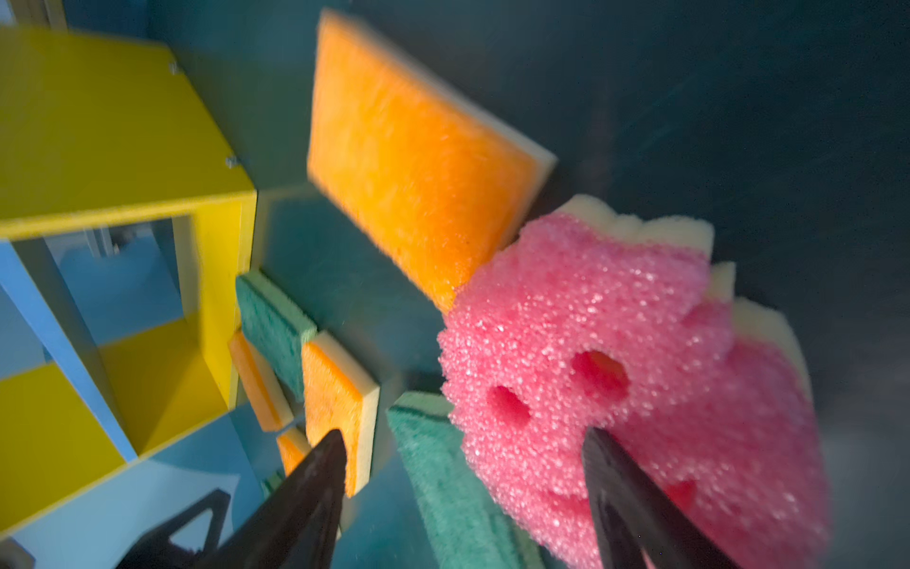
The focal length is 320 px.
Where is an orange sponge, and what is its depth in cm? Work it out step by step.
Location: (254, 370)
Edge pixels: (236, 331), (280, 429)
Size in the image = sqrt((280 - 236)**2 + (429 - 331)**2) = 107 px
True size ~ 11.7 cm
Depth = focal length * true size / size in the image = 320 * 11.7 / 107 = 35.0 cm
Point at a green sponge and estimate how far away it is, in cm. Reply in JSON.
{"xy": [475, 536], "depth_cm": 16.4}
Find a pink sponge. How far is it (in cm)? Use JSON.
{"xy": [598, 328], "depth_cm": 8.2}
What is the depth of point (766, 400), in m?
0.068
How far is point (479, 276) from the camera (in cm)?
10.1
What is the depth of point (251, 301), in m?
0.298
